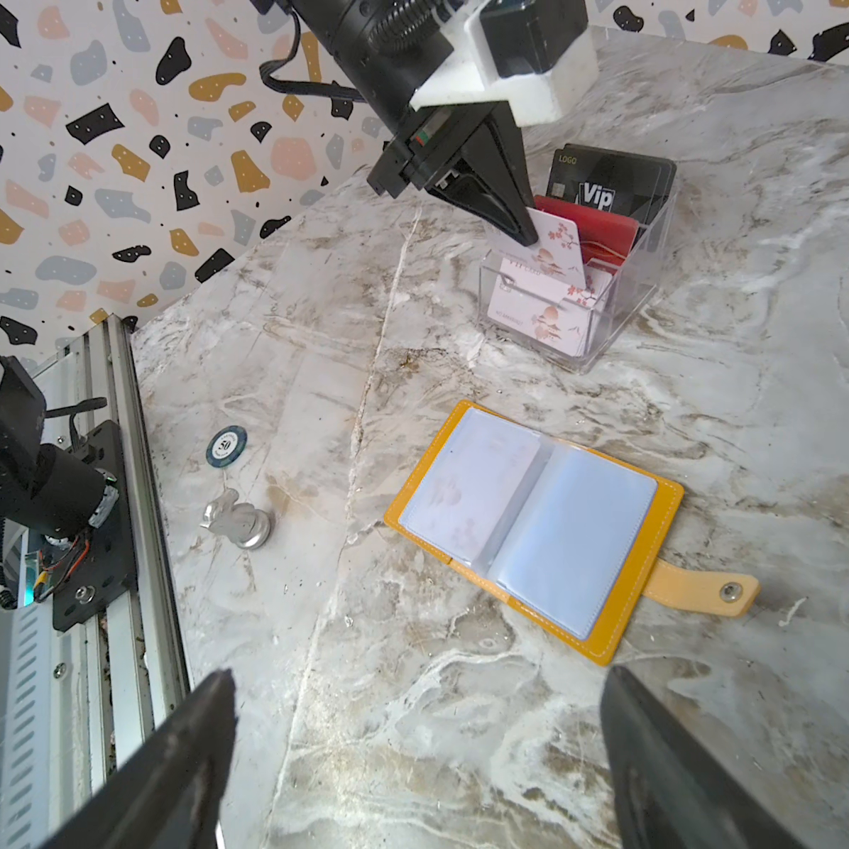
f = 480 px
> Please tell me the depth of the black card as seen from the camera. Measure in inches. Format: JSON
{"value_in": 13.3}
> Estimate the physical length of the black card from the picture. Measure in inches. Format: JSON
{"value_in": 3.6}
